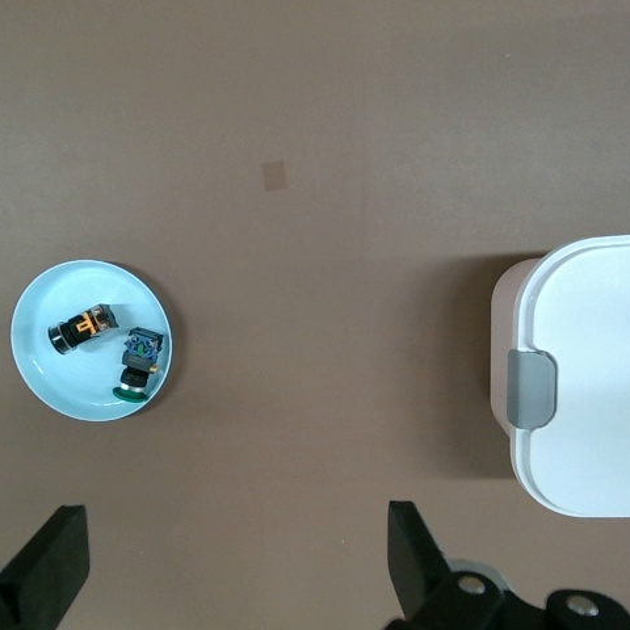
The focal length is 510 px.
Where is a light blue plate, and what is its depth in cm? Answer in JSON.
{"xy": [75, 381], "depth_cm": 59.5}
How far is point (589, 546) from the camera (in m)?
0.589
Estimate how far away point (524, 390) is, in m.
0.409
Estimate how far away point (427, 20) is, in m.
0.511
